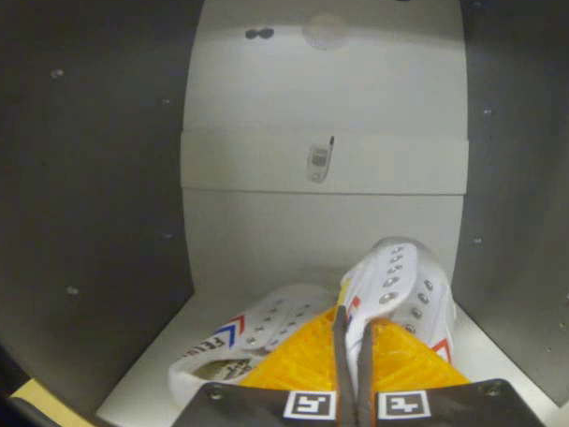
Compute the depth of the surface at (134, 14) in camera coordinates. I'd estimate 0.191 m.
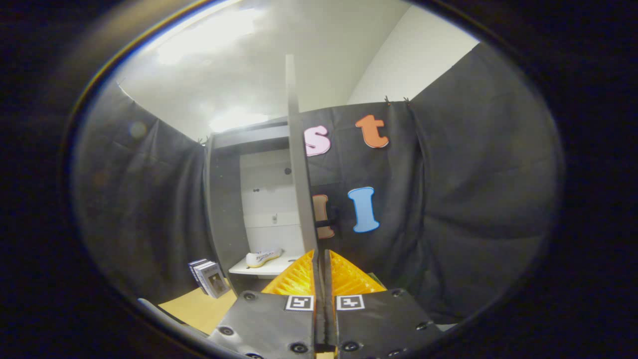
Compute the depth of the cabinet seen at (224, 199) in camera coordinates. I'd estimate 0.604 m.
